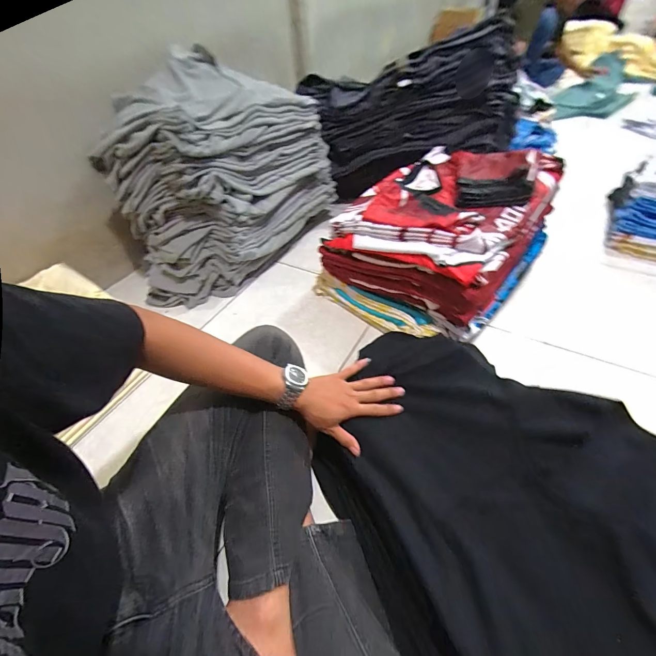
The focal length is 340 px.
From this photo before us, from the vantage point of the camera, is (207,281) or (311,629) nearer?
(311,629)

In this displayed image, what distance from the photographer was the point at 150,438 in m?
0.500

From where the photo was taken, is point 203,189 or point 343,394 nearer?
point 343,394

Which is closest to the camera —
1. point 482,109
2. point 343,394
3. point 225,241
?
point 343,394

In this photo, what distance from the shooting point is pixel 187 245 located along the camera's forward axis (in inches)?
34.29

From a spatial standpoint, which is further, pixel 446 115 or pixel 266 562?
pixel 446 115

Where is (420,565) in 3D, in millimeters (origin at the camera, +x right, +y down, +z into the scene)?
(132, 337, 482)

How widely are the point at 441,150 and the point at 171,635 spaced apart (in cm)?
116.4

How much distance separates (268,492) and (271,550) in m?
0.073

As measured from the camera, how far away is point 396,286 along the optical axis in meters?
0.774

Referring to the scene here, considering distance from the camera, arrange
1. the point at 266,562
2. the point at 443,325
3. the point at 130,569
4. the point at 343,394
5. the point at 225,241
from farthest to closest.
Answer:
the point at 225,241 > the point at 443,325 > the point at 343,394 > the point at 266,562 > the point at 130,569

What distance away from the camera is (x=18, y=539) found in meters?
0.235

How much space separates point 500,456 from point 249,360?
0.390m

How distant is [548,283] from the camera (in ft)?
3.152

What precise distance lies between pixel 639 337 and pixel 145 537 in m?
1.179

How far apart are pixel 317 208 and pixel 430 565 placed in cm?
99.1

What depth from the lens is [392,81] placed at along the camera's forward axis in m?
0.902

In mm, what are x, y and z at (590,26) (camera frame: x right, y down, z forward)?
(1452, -1667, 1877)

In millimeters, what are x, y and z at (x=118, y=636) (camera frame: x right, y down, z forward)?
(-218, 322, 354)

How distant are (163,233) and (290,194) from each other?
1.210ft

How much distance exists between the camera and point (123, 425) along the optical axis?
27.33 inches

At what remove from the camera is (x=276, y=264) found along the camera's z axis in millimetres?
1072

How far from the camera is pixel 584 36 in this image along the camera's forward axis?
1881mm
